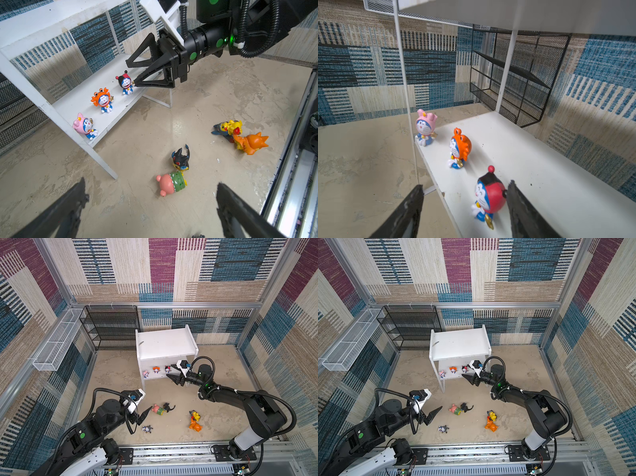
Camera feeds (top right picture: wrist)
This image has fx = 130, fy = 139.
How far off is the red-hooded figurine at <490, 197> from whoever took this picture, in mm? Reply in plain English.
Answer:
Looking through the camera, the red-hooded figurine at <490, 197> is about 113 mm away.
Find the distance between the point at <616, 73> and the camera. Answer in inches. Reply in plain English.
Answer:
The point at <616, 73> sits 13.7 in from the camera.
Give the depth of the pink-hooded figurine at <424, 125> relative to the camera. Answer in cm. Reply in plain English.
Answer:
The pink-hooded figurine at <424, 125> appears at a camera distance of 18.8 cm.
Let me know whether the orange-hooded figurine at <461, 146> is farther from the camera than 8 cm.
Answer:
Yes
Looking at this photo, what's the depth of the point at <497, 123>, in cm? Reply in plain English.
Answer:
In camera coordinates, the point at <497, 123> has a depth of 28.9 cm.
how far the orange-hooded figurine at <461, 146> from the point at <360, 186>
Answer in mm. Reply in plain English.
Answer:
The vector from the orange-hooded figurine at <461, 146> to the point at <360, 186> has a length of 313 mm.
